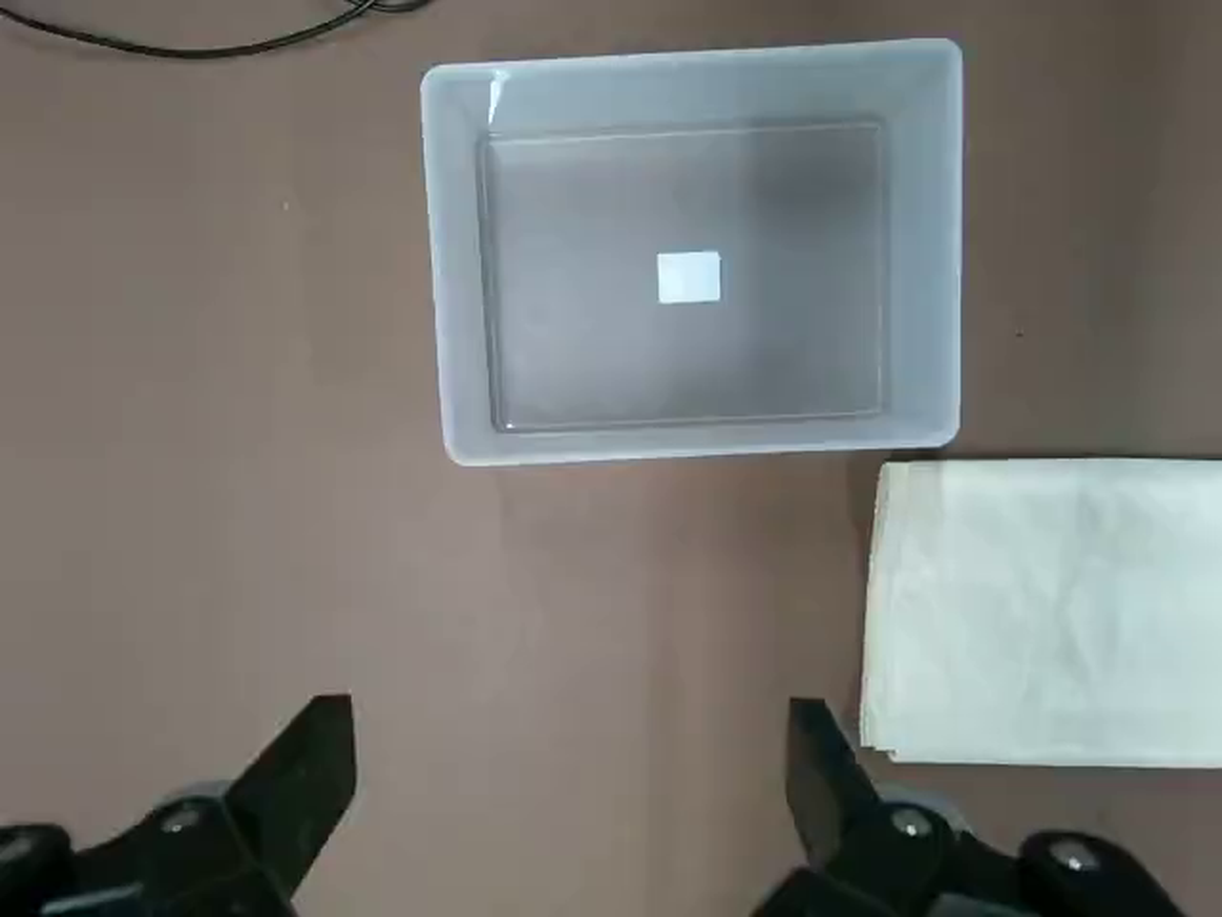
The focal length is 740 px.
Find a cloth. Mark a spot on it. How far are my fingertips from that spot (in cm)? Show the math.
Where the fingertips would meet: at (575, 709), depth ≈ 15.6 cm
Cloth: at (1045, 600), depth ≈ 56.7 cm
Ahead = object depth - fingertip depth = 56.7 - 15.6 = 41.1 cm
Right of the fingertips ≈ 34.0 cm
Down from the fingertips ≈ 5.1 cm
Distance = √(ahead² + right² + down²) = √(41.1² + 34.0² + 5.1²) = 53.6 cm
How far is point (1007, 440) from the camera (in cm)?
56.3
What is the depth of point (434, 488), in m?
0.576
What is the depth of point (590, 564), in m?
0.580
